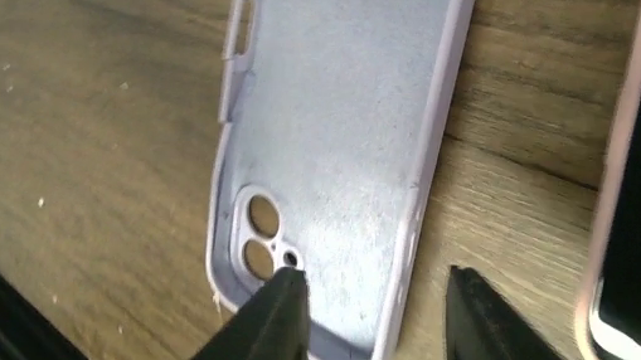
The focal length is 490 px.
If the camera turned away from the pink-cased phone by mistake, from which edge of the view would the pink-cased phone leave, left or right?
(A) right
(B) left
A
If the camera pans left, does the pink-cased phone leave the frame earlier or later than whatever is at the centre right now?
(A) earlier
(B) later
A
